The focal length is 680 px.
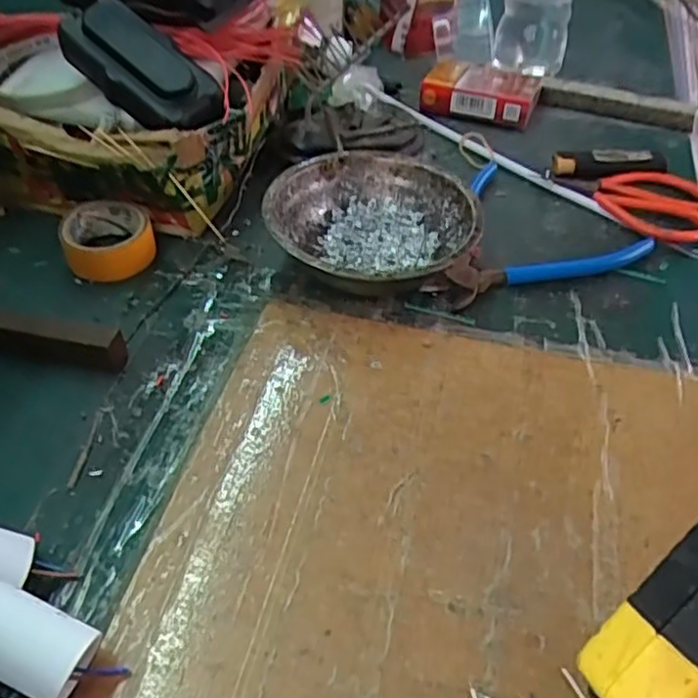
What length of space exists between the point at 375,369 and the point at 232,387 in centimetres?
7.6

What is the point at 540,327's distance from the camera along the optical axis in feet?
1.293

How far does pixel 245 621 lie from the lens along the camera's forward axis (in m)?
0.271

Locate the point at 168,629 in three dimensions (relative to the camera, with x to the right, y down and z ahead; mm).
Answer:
(-71, 110, 269)

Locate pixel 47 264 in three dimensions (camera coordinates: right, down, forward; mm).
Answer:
(-188, -53, 427)

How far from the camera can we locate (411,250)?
1.399ft

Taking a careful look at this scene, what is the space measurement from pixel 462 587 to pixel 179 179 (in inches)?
11.19

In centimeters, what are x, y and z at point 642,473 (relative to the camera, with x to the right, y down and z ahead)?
(13.9, 5.9, 32.3)

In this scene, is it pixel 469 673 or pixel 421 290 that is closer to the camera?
pixel 469 673

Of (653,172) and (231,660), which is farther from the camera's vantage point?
(653,172)

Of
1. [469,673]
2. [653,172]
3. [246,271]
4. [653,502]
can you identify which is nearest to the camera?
[469,673]

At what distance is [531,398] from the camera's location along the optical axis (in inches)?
13.91

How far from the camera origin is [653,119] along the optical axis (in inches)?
22.10

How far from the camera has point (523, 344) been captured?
382 millimetres

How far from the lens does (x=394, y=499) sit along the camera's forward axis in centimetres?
31.0

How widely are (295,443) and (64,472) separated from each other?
109 mm

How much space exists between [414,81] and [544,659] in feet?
1.541

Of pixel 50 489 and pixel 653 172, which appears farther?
pixel 653 172

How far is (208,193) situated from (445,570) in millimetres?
275

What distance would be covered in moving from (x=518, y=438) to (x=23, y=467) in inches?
9.34

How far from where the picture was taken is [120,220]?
0.436 m

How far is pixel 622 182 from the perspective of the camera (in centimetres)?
48.5

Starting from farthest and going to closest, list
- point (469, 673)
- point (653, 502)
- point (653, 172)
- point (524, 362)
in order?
1. point (653, 172)
2. point (524, 362)
3. point (653, 502)
4. point (469, 673)
